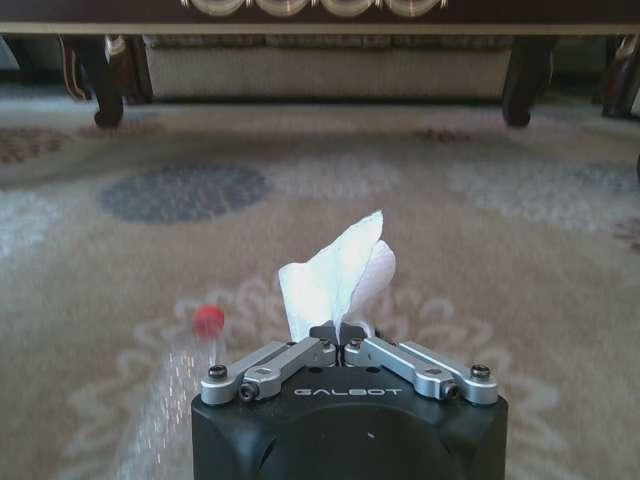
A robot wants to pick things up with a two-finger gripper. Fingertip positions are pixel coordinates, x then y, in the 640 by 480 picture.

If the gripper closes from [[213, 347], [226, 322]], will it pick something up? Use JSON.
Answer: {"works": true}

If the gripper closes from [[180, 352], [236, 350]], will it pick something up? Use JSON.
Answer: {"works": false, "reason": "misses"}

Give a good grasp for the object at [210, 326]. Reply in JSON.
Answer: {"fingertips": [[184, 335], [237, 332]]}

